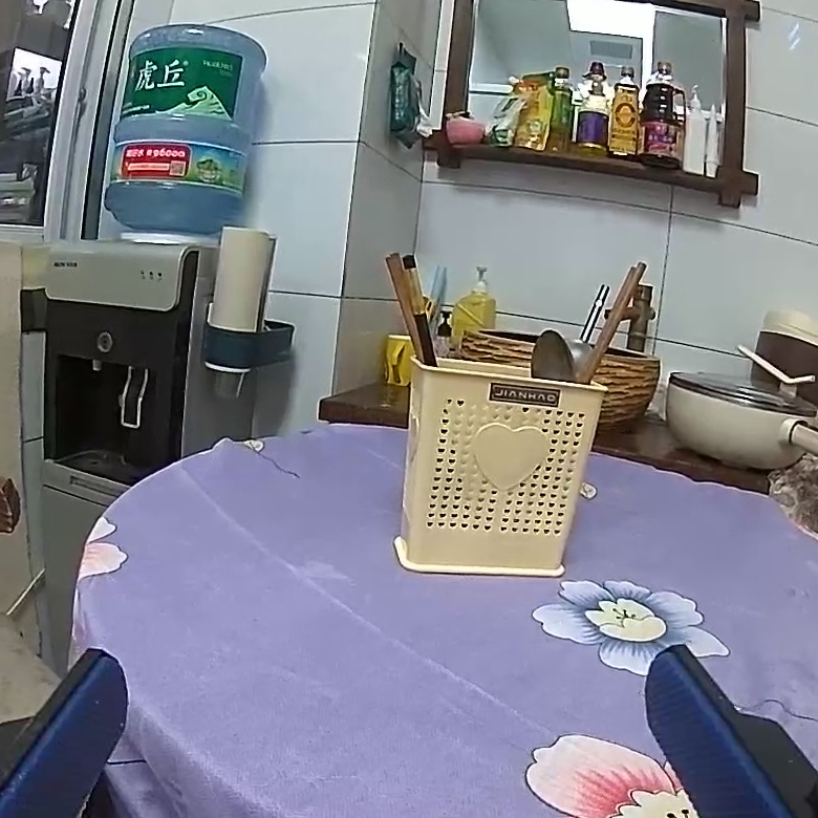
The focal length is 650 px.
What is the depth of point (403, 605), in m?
0.43
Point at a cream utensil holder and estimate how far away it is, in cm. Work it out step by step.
Location: (497, 442)
Opposite edges: (406, 462), (583, 479)
Apparent span = sqrt((583 - 406)**2 + (479 - 462)**2) = 178 px
Actual span ~ 13.7 cm
Distance from the camera = focal length * actual span / apparent span = 650 * 13.7 / 178 = 50.0 cm
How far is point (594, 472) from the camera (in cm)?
81.0
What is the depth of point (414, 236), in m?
1.48
